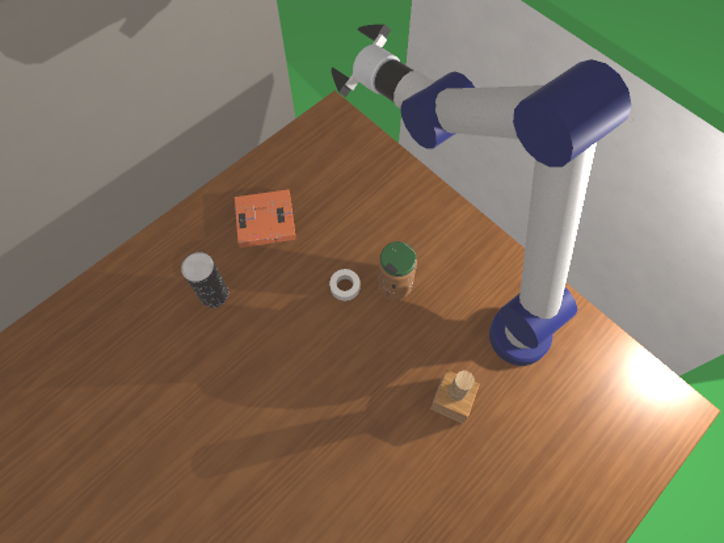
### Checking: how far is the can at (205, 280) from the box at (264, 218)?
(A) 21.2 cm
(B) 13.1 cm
A

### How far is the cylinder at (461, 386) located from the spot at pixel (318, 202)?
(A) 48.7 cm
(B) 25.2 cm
A

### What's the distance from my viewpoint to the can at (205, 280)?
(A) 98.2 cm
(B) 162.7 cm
A

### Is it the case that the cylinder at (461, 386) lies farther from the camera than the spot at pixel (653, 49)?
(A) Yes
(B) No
B

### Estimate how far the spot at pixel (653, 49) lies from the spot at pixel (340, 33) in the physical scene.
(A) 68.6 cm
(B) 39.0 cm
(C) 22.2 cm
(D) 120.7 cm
D

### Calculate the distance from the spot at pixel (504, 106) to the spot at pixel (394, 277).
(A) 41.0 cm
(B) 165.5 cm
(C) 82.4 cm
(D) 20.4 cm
A

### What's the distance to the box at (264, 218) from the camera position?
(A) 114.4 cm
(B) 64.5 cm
A

